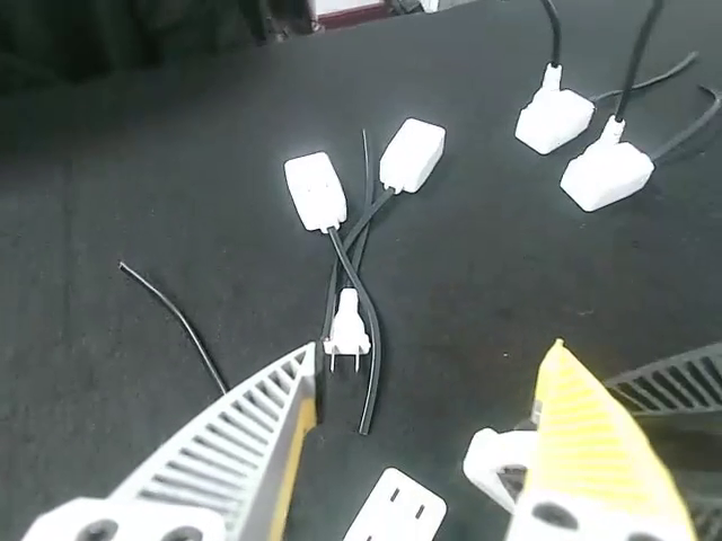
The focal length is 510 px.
> Which has more distance from the camera: the spot at (310, 113) or the spot at (61, 321)? Tell me briefly.
the spot at (310, 113)
> Depth comparison between the spot at (711, 183) and the spot at (514, 471): which is farther? Answer in a sentence.
The spot at (711, 183) is deeper.
> How far back from the lens is the spot at (661, 349)? A rough figure will do. Tell me briefly.
About 26 cm.
> Distance of the spot at (221, 476) from the lens? A rough figure will do. Tell me briefly.
9 cm from the camera.
> Is the spot at (235, 502) more distant from the camera than 5 cm? Write 1 for yes and 0 for no.
1
> Now find how far the spot at (514, 471) is from the spot at (661, 349). A rough figure will do. Tell me briefly.
Just about 17 cm.
> How far apart are the spot at (711, 183) and the spot at (235, 502) in real space, point to point? A rough figure will do. Tell me briefly.
35 cm or so.
> What is the distance between the spot at (221, 476) and the spot at (61, 321), measured point to point? A rough figure will do. Answer in a sentence.
I get 24 cm.
